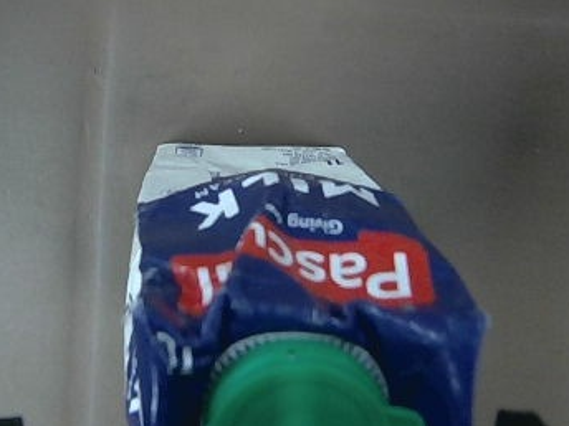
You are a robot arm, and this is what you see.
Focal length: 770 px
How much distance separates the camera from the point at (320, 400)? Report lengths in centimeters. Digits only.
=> 12.2
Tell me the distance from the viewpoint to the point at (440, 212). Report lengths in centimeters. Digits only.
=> 31.1
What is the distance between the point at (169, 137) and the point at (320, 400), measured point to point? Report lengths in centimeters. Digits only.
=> 18.7
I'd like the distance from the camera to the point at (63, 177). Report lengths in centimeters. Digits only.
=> 29.1
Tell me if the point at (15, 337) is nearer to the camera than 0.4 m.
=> yes
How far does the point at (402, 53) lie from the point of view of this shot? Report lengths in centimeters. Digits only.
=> 29.6
